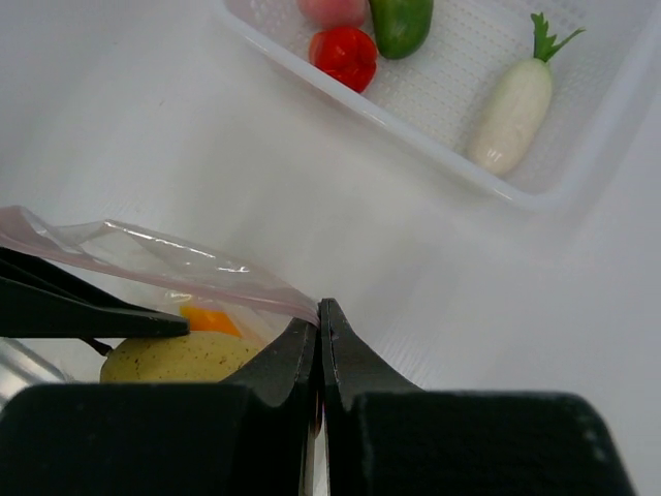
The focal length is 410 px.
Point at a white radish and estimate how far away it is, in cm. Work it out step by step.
Pixel: (511, 109)
Opposite edges: (499, 81), (549, 106)
Span in pixels = √((549 − 499)² + (106 − 81)²) = 56 px
Real span ≈ 5.3 cm
Distance = focal length × real span ÷ span in pixels = 410 × 5.3 ÷ 56 = 38.8 cm
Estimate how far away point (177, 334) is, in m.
0.166
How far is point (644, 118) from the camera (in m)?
0.445
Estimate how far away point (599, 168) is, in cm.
43.4
